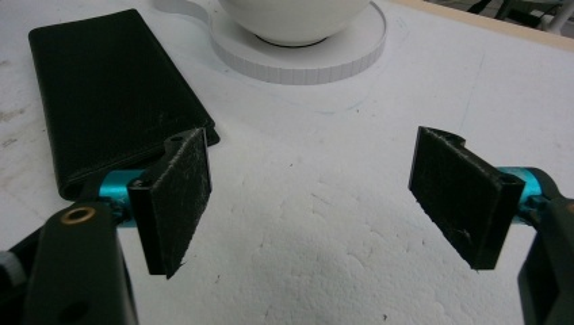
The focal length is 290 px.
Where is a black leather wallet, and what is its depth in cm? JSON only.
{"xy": [121, 100], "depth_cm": 19.7}
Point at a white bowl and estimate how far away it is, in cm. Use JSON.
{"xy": [291, 23], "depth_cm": 21.1}
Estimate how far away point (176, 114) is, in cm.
18.9
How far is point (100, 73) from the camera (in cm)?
21.6
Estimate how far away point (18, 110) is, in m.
0.217
